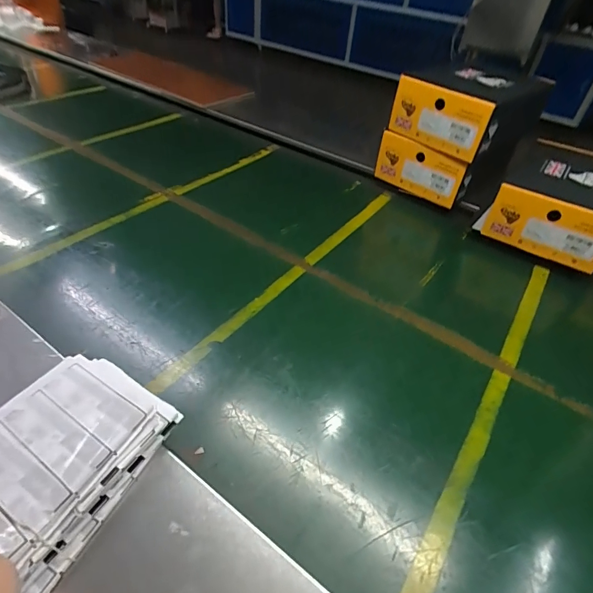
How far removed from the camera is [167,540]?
34.8cm

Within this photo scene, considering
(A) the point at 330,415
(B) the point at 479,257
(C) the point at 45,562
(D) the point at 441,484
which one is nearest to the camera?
(C) the point at 45,562

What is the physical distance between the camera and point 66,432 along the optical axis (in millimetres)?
389

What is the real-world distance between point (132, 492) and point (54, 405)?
0.410 feet

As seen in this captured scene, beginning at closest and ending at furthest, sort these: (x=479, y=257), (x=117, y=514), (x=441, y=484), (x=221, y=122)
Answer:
(x=117, y=514) → (x=441, y=484) → (x=479, y=257) → (x=221, y=122)

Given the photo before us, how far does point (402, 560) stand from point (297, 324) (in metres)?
0.323

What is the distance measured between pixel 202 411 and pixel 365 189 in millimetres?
674

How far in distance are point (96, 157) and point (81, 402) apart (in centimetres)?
72.0

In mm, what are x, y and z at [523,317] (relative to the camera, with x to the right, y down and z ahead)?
(364, 33, 632)

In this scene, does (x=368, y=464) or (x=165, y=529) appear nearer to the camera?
(x=165, y=529)

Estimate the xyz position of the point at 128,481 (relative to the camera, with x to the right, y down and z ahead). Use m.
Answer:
(-0.160, 0.176, 0.375)

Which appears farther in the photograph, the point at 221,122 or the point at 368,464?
the point at 221,122

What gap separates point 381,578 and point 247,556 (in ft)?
0.415

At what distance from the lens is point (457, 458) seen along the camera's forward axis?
0.456 m

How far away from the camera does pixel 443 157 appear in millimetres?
794

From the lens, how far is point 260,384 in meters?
0.516

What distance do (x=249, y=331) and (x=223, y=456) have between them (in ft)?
0.636

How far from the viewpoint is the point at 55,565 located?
325mm

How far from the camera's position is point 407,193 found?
898mm

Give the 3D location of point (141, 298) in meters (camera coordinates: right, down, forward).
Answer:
(-0.248, 0.003, 0.630)

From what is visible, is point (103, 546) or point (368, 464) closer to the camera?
point (103, 546)

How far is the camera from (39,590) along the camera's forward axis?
12.34 inches

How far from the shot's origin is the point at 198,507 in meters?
0.372
